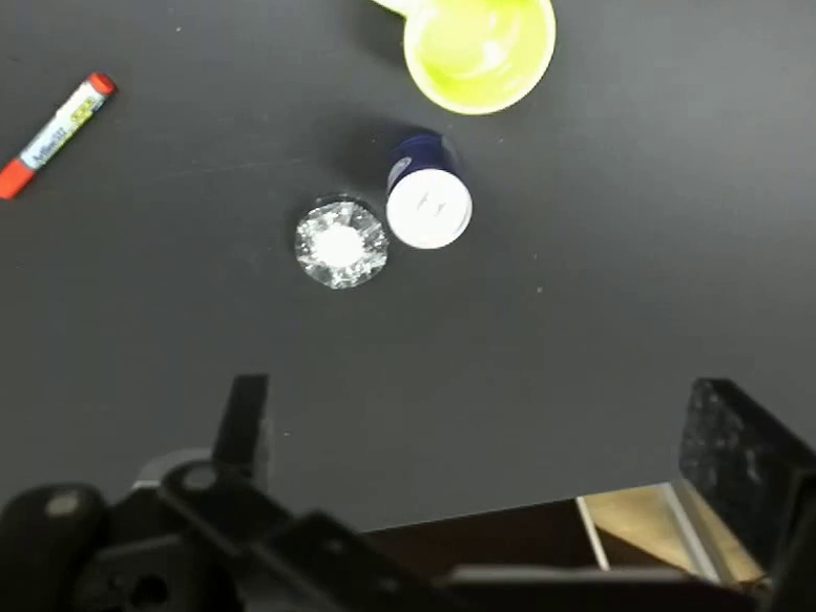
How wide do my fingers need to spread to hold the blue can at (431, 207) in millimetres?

50 mm

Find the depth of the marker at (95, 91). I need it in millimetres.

551 mm

